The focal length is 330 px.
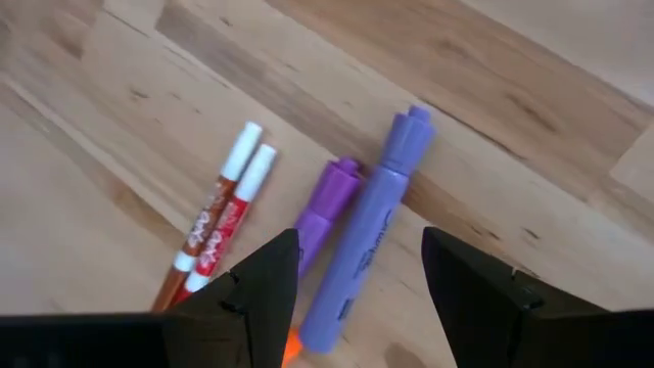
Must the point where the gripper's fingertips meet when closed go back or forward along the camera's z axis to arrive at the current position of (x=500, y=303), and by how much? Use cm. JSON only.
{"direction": "back", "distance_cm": 4.4}

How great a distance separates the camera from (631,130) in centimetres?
13.0

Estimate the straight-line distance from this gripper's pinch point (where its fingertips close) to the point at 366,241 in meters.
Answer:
0.040

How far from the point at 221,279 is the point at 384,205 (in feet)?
0.290

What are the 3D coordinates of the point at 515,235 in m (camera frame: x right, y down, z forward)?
(0.080, 0.023, 0.144)

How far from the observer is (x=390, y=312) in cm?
16.1

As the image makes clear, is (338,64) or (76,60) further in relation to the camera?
(76,60)

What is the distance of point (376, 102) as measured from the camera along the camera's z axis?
0.513 feet

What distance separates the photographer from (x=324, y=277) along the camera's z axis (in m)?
0.157

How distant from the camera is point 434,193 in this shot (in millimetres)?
152

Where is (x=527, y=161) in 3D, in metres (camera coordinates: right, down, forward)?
(0.084, -0.010, 0.141)

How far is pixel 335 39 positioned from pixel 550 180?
0.115m

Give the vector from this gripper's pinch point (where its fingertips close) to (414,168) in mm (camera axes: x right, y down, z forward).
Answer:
(25, -25, 34)

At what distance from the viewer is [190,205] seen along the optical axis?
0.188 m

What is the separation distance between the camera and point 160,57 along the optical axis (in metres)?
0.187

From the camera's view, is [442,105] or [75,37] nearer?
[442,105]

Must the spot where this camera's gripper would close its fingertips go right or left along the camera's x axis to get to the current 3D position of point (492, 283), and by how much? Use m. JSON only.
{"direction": "right", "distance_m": 0.022}

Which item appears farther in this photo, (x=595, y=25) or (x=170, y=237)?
(x=170, y=237)

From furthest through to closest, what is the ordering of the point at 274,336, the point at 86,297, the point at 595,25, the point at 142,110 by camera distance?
the point at 86,297, the point at 142,110, the point at 595,25, the point at 274,336

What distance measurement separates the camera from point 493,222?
14.6cm

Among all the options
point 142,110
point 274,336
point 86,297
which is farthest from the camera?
point 86,297

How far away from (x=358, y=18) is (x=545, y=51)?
0.082m

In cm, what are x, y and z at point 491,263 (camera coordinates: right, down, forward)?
(3.8, 1.9, 7.8)

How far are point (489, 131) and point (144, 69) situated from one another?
0.618 ft

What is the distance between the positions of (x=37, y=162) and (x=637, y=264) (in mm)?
334

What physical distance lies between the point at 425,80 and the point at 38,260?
10.76 inches

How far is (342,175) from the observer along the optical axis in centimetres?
15.0
